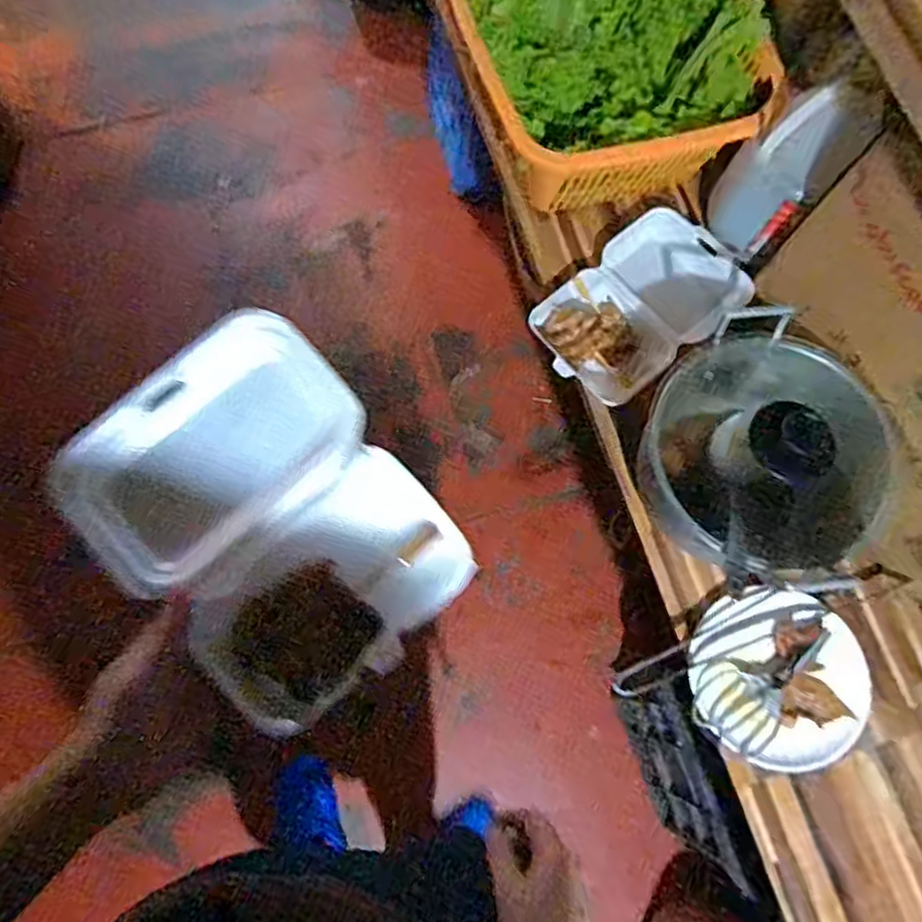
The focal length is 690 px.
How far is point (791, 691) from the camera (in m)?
0.776
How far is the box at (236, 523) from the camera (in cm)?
43.1
